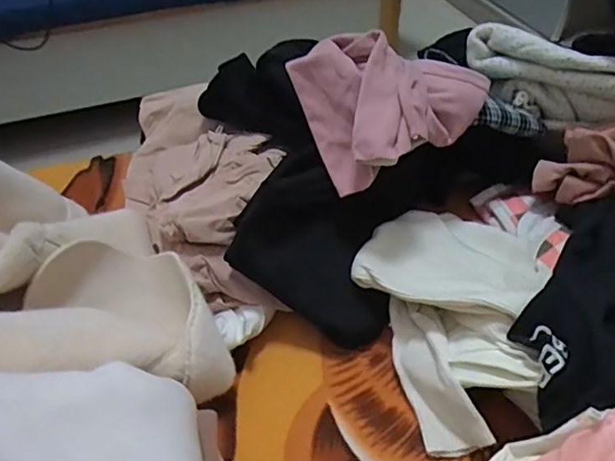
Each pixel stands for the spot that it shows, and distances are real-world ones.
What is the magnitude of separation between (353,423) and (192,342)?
0.597ft

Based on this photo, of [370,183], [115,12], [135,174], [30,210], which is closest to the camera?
[370,183]

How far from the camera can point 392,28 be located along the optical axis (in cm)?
172.1

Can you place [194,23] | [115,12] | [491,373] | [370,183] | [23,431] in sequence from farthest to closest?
1. [194,23]
2. [115,12]
3. [370,183]
4. [491,373]
5. [23,431]

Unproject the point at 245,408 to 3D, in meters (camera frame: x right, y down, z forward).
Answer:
(-0.063, 0.182, 0.544)

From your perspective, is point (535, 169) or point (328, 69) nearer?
point (328, 69)

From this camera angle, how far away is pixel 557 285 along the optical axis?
48.8 centimetres

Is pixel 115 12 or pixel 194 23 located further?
pixel 194 23

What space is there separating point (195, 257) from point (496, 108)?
400 mm

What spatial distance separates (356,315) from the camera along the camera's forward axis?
60.2cm

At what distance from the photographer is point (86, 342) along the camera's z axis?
450 millimetres

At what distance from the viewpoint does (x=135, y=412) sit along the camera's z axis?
34.1 centimetres

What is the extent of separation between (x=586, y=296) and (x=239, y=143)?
1.488ft

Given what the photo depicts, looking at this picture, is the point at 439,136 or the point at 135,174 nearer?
the point at 439,136

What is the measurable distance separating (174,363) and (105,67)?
4.124 feet

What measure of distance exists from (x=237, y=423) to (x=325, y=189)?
255 mm

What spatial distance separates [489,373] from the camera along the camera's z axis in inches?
19.28

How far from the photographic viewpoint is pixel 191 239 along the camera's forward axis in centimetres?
58.8

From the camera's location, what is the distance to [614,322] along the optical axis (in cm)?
47.3

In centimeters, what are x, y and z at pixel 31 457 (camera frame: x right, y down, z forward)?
(-16.1, 13.2, 31.0)

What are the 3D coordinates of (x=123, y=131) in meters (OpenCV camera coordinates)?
(-0.575, -0.309, 1.659)

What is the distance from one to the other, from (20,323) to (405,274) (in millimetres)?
373

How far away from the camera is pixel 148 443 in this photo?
332 millimetres
